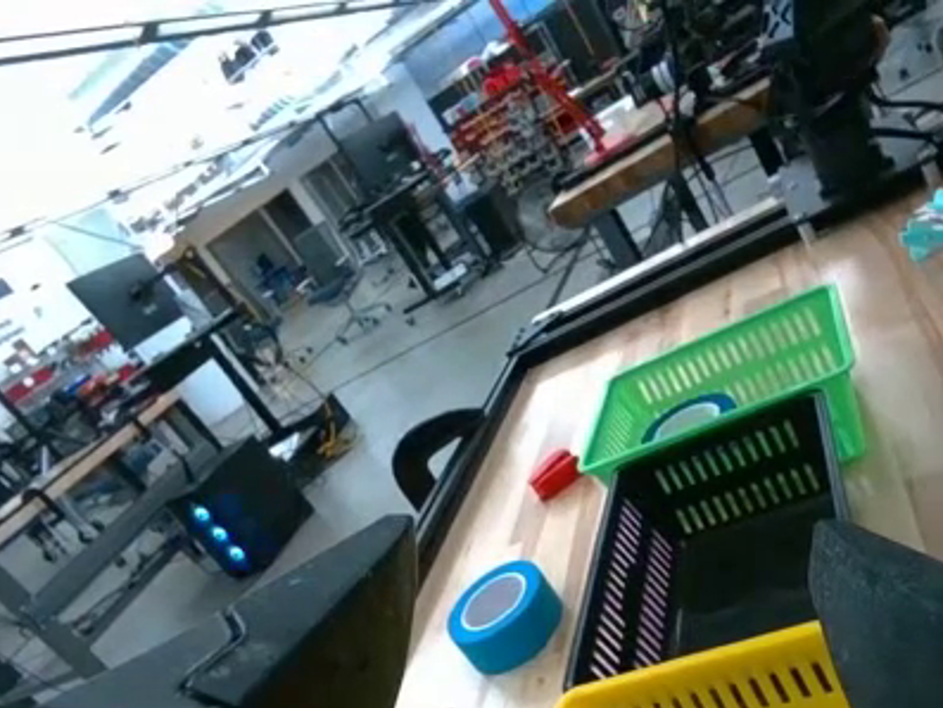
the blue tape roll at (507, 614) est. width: 56 millimetres
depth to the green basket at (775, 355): 468 millimetres
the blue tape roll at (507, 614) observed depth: 408 millimetres
